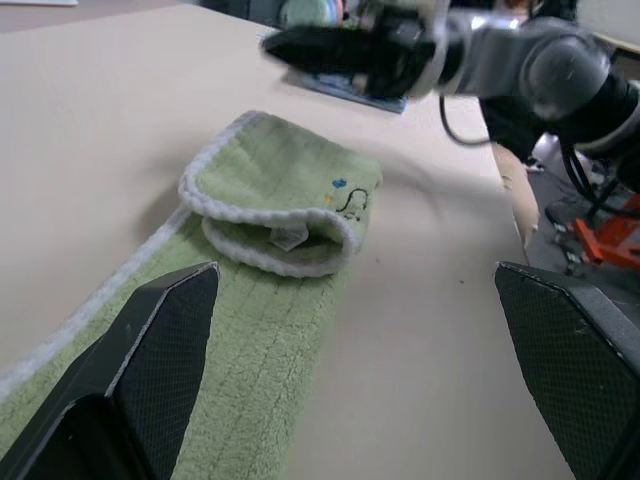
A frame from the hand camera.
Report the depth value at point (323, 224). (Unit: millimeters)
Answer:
The depth is 210 millimeters.
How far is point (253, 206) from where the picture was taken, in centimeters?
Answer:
Somewhere near 23.7 centimeters.
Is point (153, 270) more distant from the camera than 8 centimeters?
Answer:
yes
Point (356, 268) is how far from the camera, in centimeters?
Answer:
The camera is 25.0 centimeters from point (356, 268).
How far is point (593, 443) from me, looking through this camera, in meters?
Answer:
Close to 0.065 meters.
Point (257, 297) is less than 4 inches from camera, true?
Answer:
no
